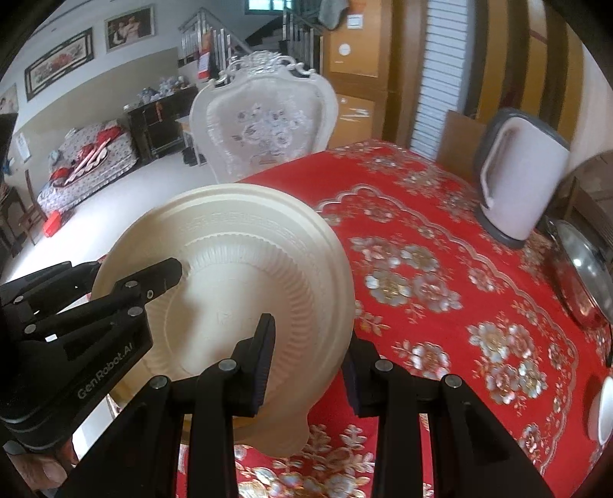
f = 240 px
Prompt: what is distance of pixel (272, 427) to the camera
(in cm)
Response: 7.2 centimeters, roughly.

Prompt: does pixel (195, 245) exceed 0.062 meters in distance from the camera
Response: yes

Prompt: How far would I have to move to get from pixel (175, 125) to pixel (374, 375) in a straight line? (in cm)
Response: Around 337.5 centimeters, point to point.

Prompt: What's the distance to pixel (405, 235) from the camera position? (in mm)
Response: Depth: 339 millimeters.

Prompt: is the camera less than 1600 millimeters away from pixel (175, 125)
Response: no

